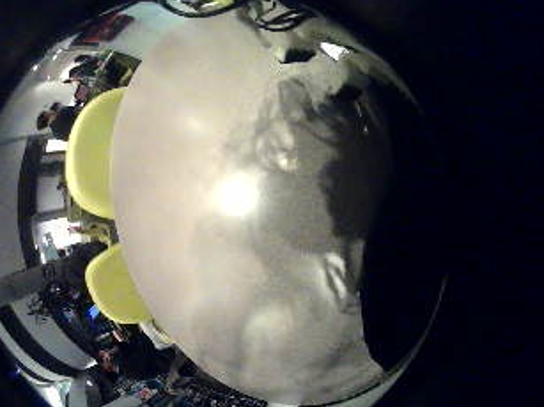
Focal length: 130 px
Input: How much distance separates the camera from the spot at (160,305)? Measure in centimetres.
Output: 9.3
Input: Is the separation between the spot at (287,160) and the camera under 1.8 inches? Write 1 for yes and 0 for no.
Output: 0
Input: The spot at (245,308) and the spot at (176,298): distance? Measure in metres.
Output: 0.079
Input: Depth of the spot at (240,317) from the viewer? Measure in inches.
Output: 3.2
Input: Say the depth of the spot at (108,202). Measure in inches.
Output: 5.9
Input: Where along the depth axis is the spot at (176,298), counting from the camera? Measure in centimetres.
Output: 8.8
